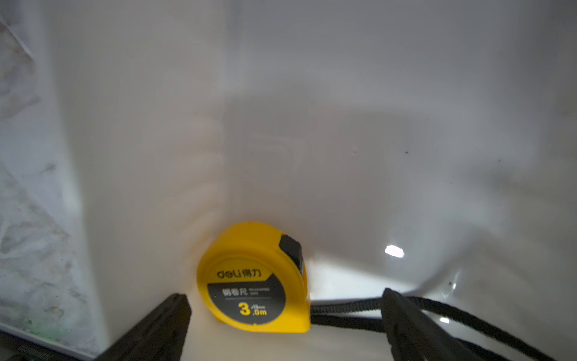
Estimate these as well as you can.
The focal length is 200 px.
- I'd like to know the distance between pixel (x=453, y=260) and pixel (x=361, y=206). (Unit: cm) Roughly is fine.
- about 6 cm
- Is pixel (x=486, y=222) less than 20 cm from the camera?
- yes
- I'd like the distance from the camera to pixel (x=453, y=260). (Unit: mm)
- about 105 mm
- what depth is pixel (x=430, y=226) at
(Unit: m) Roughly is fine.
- about 0.10 m
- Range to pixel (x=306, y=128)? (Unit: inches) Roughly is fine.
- about 4 in
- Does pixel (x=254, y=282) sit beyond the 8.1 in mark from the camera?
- no
